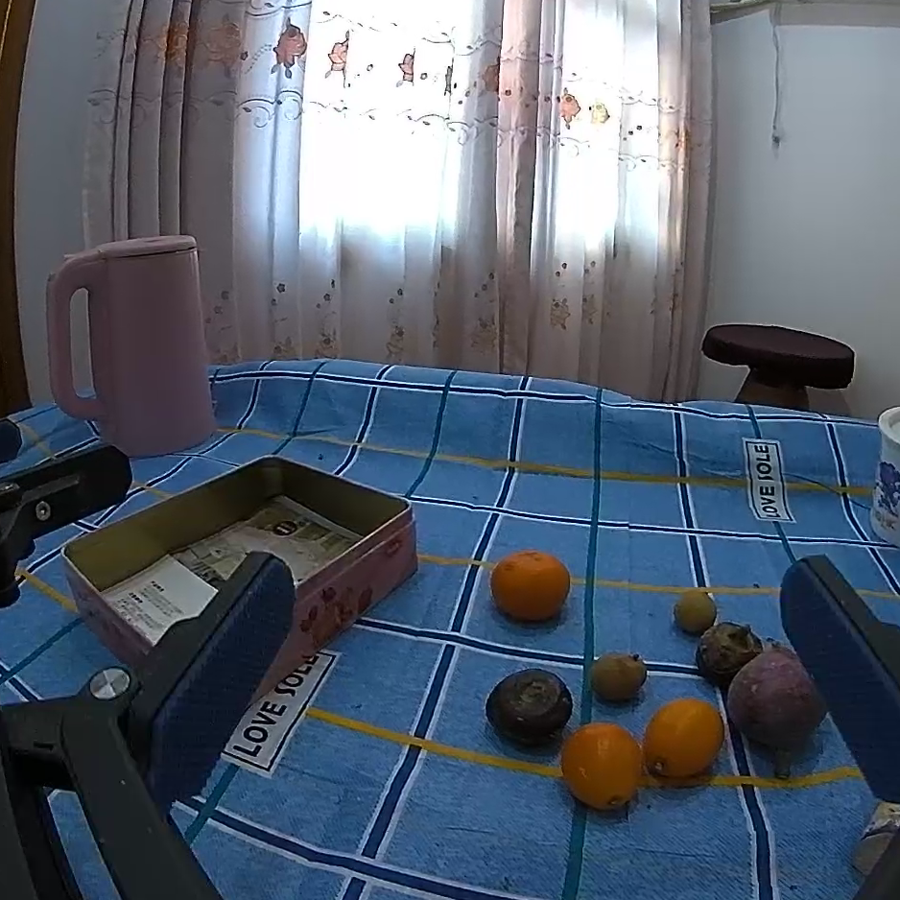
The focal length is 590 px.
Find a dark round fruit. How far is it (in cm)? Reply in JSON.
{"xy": [527, 704], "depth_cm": 24.4}
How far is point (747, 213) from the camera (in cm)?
250.4
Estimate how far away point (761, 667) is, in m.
0.238
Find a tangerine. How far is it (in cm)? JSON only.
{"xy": [530, 584], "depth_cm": 33.0}
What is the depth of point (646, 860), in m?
0.174
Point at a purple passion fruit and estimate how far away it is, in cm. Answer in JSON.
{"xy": [774, 698], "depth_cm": 22.2}
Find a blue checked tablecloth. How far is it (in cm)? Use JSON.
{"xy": [434, 458], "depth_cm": 54.5}
